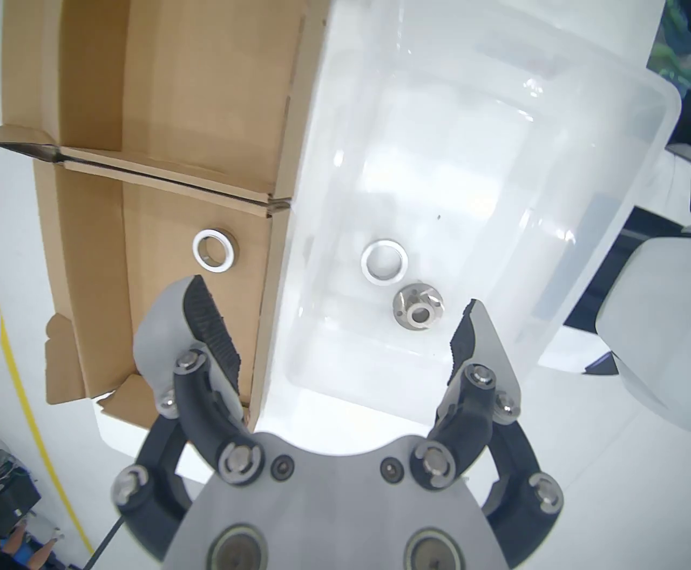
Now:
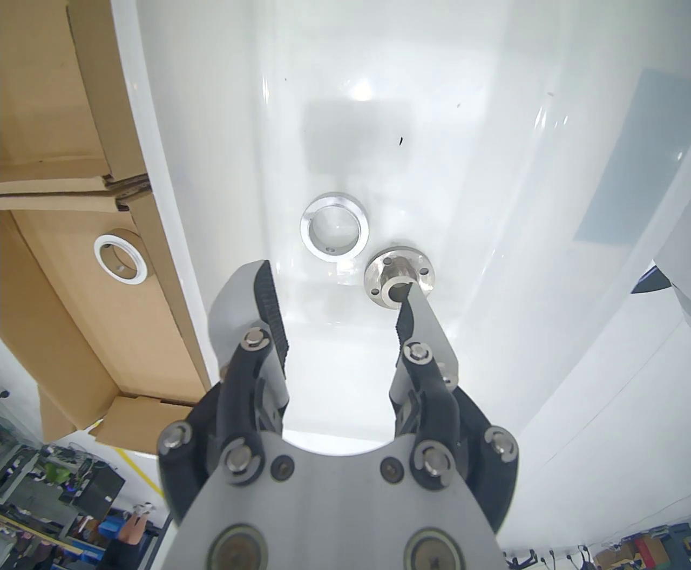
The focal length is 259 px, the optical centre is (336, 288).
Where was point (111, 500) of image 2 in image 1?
[20, 514]
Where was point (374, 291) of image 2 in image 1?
[399, 313]
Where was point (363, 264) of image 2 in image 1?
[395, 291]
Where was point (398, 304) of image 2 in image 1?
[417, 323]
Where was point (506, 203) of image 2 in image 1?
[496, 268]
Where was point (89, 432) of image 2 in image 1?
[98, 401]
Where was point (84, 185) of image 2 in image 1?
[250, 195]
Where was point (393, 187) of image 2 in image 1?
[427, 244]
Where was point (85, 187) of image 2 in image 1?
[250, 196]
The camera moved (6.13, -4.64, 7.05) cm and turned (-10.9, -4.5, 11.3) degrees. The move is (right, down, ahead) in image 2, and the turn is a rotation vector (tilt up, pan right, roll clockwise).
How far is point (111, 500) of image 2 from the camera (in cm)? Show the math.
In image 1: (20, 514)
Lens distortion: too large to triangulate
Estimated depth ≈ 253.2 cm
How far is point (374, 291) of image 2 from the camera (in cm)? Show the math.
In image 1: (399, 313)
Lens distortion: small
Corrected for the turn = (399, 313) rotated by (10.9, 4.5, -11.3) degrees = (420, 249)
Disparity in x = 420 − 374 = 46 px
Pixels from centre = 420 − 336 = 84 px
Depth = (focal length × move right − pixels from centre × move ahead) ÷ disparity = (259 × 6.13 − 84 × 7.05) ÷ 46 = (1587.67 − 592.2) ÷ 46 = 995.47 ÷ 46 = 21.6 cm
